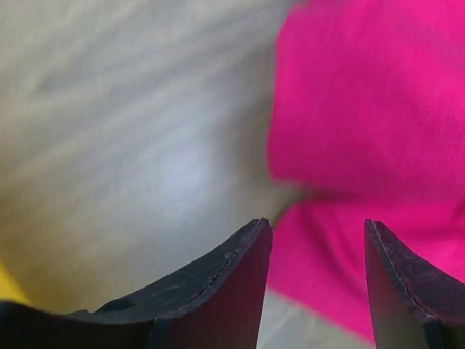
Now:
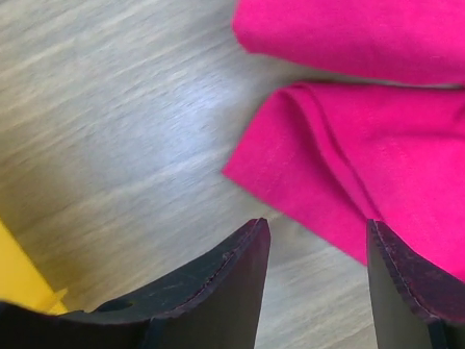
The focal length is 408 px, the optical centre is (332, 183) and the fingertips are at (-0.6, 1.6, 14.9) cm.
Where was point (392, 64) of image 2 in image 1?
[401, 185]
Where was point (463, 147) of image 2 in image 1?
[461, 244]
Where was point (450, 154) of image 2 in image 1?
[450, 251]
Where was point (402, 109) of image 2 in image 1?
[407, 214]
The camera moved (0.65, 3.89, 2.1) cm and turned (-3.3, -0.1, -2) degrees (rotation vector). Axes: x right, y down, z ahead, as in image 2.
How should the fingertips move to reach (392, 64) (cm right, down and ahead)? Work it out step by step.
Same point in image 1: (401, 185)
Lens distortion: small
Corrected for the turn = (401, 185) rotated by (3.3, 0.1, 2) degrees = (402, 164)
Shift in y = 164 - 64 = 100 px
Pixels from centre = 164 - 183 = -19 px
Depth = (focal length * move down - pixels from centre * move ahead) / shift = (408 * 3.89 - (-19) * 2.1) / 100 = (1587.12 - (-39.9)) / 100 = 1627.02 / 100 = 16.3 cm
Right of the camera = (x - centre x) * depth / focal length = (392 - 332) * 16.3 / 408 = 2.4 cm
Down from the camera = (y - centre y) * depth / focal length = (64 - 183) * 16.3 / 408 = -4.8 cm
From the fingertips = (right, down, depth) - fingertips = (2.4, -4.8, 16.3) - (-0.6, 1.6, 14.9) = (3.0, -6.4, 1.4) cm
Between the fingers? no
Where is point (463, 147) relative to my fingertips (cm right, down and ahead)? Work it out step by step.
Same point in image 1: (461, 244)
Lens distortion: small
Corrected for the turn = (461, 244) rotated by (3.3, 0.1, 2) degrees = (459, 225)
Shift in y = 225 - 147 = 78 px
Pixels from centre = 225 - 183 = 42 px
Depth = (focal length * move down - pixels from centre * move ahead) / shift = (408 * 3.89 - 42 * 2.1) / 78 = (1587.12 - 88.2) / 78 = 1498.92 / 78 = 19.2 cm
Right of the camera = (x - centre x) * depth / focal length = (463 - 332) * 19.2 / 408 = 6.2 cm
Down from the camera = (y - centre y) * depth / focal length = (147 - 183) * 19.2 / 408 = -1.7 cm
From the fingertips = (right, down, depth) - fingertips = (6.2, -1.7, 19.2) - (-0.6, 1.6, 14.9) = (6.8, -3.3, 4.3) cm
Between the fingers? no
